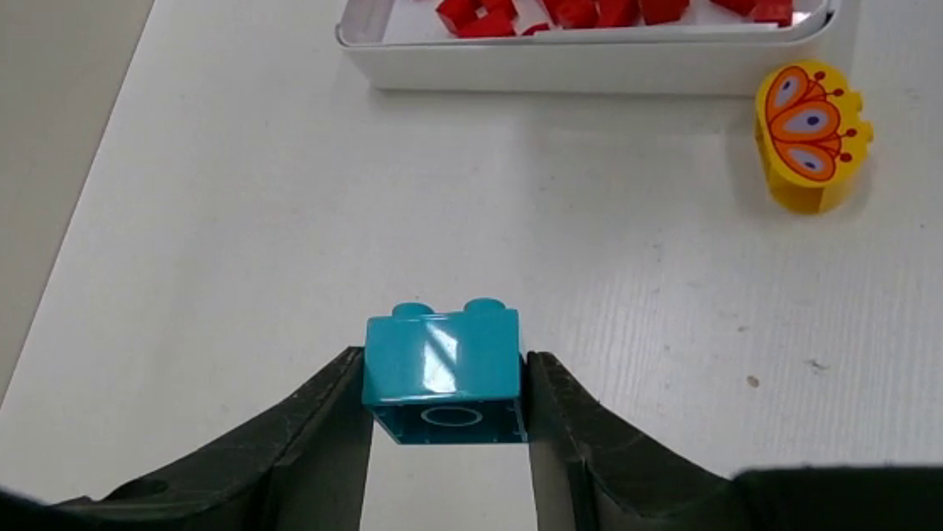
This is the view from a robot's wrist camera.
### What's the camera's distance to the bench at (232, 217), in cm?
Close to 43.8 cm.

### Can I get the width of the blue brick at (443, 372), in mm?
Something like 32 mm.

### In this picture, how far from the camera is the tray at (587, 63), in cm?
34.0 cm from the camera.

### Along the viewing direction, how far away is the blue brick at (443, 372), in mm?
That's 130 mm.

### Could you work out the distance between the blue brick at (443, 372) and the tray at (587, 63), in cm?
I'd say 25.7 cm.

